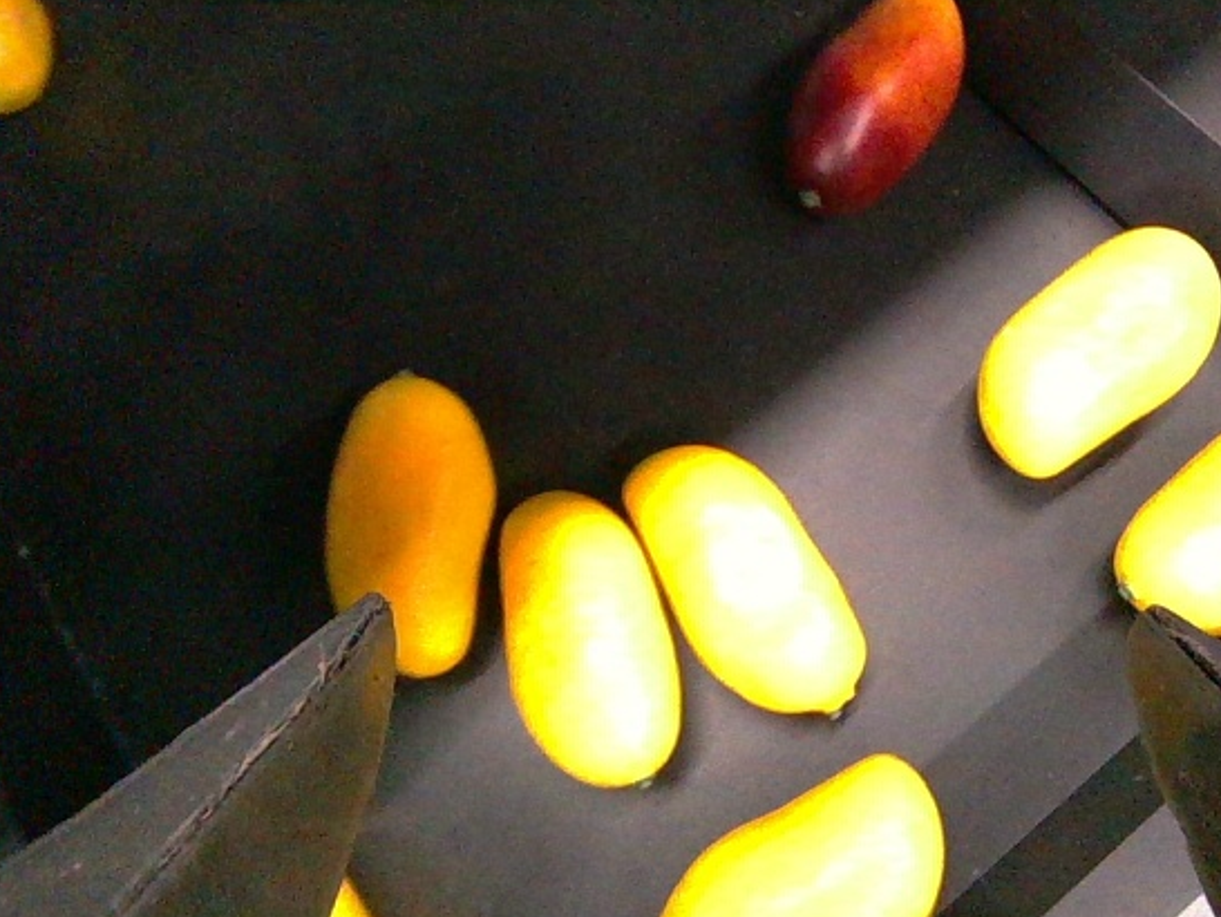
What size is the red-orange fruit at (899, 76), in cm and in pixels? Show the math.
Real size: about 10.3 cm
Edges: (794, 182), (960, 16)
Apparent size = sqrt((960 - 794)^2 + (182 - 16)^2) = 235 px
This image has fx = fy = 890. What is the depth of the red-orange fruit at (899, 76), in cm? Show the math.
Depth = focal length * real size / apparent size = 890 * 10.3 / 235 = 39.0 cm
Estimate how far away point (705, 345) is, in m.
0.400
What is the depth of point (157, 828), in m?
0.065
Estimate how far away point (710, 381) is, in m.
0.392
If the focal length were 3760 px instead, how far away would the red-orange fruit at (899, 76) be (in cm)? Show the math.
Depth = focal length * real size / apparent size = 3760 * 10.3 / 235 = 164.8 cm
